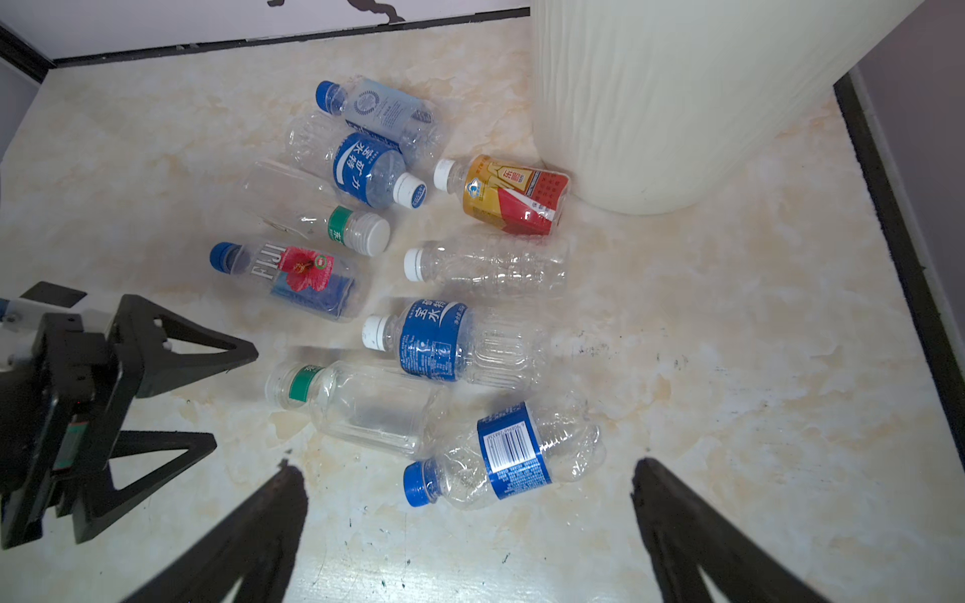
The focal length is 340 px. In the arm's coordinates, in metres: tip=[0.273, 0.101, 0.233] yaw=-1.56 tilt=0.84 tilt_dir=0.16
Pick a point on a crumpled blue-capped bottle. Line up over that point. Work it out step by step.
Crumpled blue-capped bottle: pixel (521, 454)
Where the gripper would land: (501, 444)
Gap right in the image ≈ 0.015 m
Gap up in the image ≈ -0.005 m
Image right, in the arm's axes = (cos(yaw), sin(yaw)) = (cos(-1.56), sin(-1.56)) = (0.011, -1.000)
Image up, in the arm's axes = (-sin(yaw), cos(yaw)) = (1.000, 0.011)
Move = gap right × image right + gap up × image up = 0.015 × (0.011, -1.000) + (-0.005) × (1.000, 0.011) = (-0.005, -0.015) m
New position = tip + move = (0.273, 0.101) + (-0.005, -0.015) = (0.268, 0.086) m
Length of the move = √((-0.005)² + (-0.015)²) = 0.016 m
Already lined up (within 0.02 m)? 0.016 < 0.02, so yes
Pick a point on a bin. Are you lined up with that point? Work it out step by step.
Bin: pixel (652, 104)
Where the gripper would land: (501, 444)
Gap right in the image ≈ 0.110 m
Gap up in the image ≈ 0.193 m
Image right, in the arm's axes = (cos(yaw), sin(yaw)) = (cos(-1.56), sin(-1.56)) = (0.011, -1.000)
Image up, in the arm's axes = (-sin(yaw), cos(yaw)) = (1.000, 0.011)
Move = gap right × image right + gap up × image up = 0.110 × (0.011, -1.000) + 0.193 × (1.000, 0.011) = (0.194, -0.108) m
New position = tip + move = (0.273, 0.101) + (0.194, -0.108) = (0.467, -0.007) m
Length of the move = √(0.194² + (-0.108)²) = 0.222 m
Lined up (within 0.02 m)? 0.222 ≥ 0.02, so no
